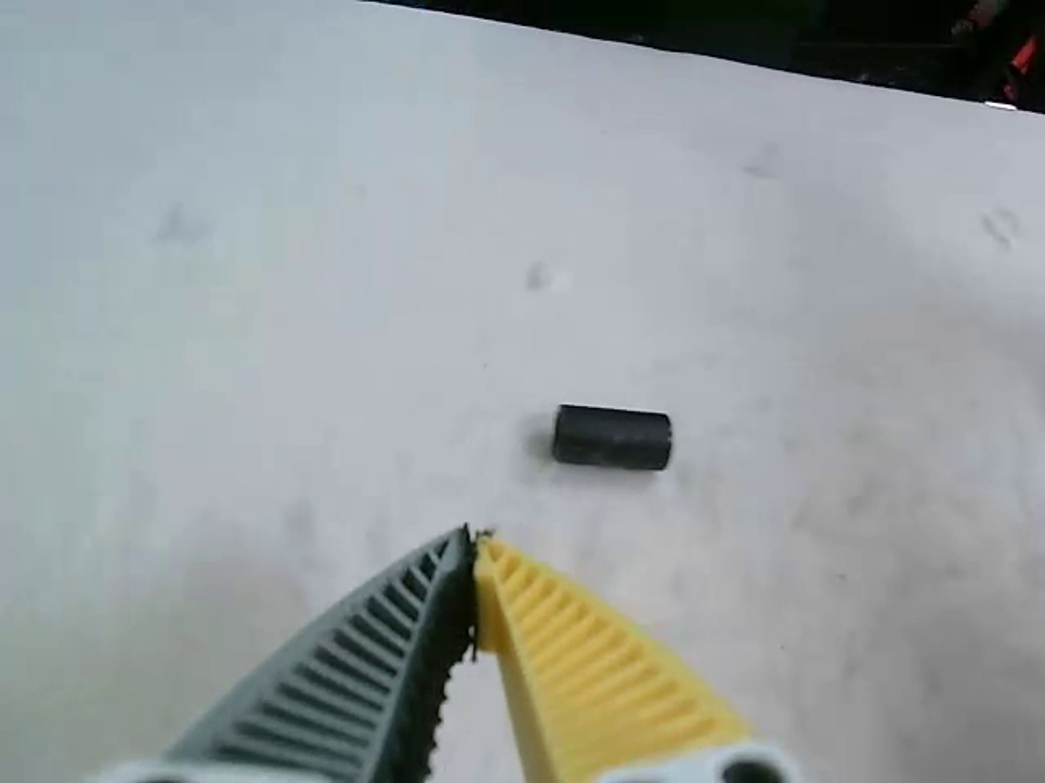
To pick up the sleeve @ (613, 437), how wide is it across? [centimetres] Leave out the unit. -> 1.9
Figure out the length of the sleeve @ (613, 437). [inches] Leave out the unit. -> 1.5
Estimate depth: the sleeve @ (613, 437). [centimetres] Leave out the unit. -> 22.9
